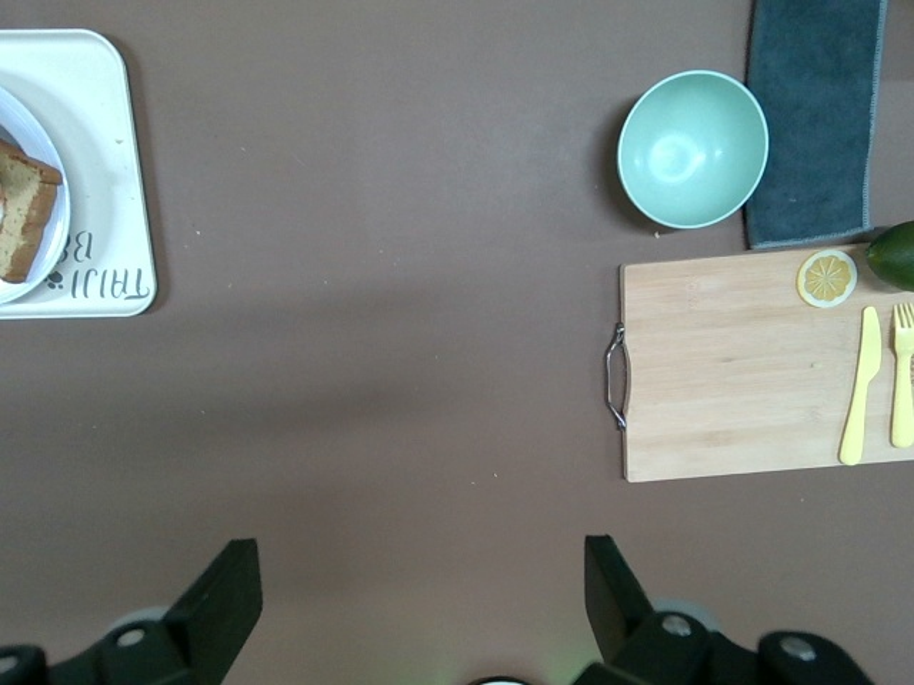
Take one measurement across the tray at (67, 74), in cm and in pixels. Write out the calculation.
Real span: about 27.3 cm
Endpoints: (78, 30), (78, 317)
Span in the image = 317 - 30 = 287 px
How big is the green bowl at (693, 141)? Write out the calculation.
Real span: about 13.4 cm
Endpoints: (692, 72), (692, 227)
Span in the image = 227 - 72 = 155 px
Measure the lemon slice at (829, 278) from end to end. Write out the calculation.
Real span: about 5.9 cm
Endpoints: (797, 278), (856, 278)
Span in the image = 856 - 797 = 59 px
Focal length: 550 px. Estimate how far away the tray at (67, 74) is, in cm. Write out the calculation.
Depth = focal length * real span / span in the image = 550 * 27.3 / 287 = 52.3 cm
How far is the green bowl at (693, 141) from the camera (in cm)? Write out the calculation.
Depth = focal length * real span / span in the image = 550 * 13.4 / 155 = 47.5 cm
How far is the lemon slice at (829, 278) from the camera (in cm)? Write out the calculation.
Depth = focal length * real span / span in the image = 550 * 5.9 / 59 = 55.0 cm
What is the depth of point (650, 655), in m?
0.095
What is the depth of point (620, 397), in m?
0.584
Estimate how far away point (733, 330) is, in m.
0.560
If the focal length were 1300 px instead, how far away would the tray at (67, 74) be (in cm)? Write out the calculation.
Depth = focal length * real span / span in the image = 1300 * 27.3 / 287 = 123.7 cm
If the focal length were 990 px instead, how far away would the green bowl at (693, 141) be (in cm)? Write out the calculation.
Depth = focal length * real span / span in the image = 990 * 13.4 / 155 = 85.6 cm
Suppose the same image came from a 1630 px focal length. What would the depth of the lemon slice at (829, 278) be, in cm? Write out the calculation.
Depth = focal length * real span / span in the image = 1630 * 5.9 / 59 = 163.0 cm
